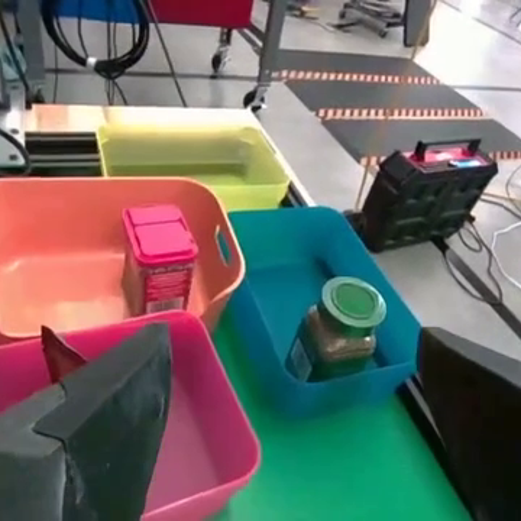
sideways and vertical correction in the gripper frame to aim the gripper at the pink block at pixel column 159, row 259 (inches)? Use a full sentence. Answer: To center the pink block at pixel column 159, row 259 on the tool axis, the gripper moves 3.2 in to the left and 2.5 in down.
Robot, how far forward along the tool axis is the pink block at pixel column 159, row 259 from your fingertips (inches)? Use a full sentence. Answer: In the gripper's forward direction, the gap from the tips to the pink block at pixel column 159, row 259 measures 9.1 in.
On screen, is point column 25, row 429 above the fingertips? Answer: No.
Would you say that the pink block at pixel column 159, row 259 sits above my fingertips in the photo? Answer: Yes.
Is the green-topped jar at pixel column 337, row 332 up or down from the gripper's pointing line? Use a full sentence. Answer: For pointing at the green-topped jar at pixel column 337, row 332, the required vertical shift in the end effector's frame is down.
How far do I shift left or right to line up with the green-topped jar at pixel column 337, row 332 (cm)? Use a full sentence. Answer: The left/right gap between the gripper fingers and the green-topped jar at pixel column 337, row 332 measures 4.5 cm to the right.
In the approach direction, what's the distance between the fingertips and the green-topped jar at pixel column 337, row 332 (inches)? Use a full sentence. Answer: For the fingertips to be even with the green-topped jar at pixel column 337, row 332, the arm must advance 7.2 in.
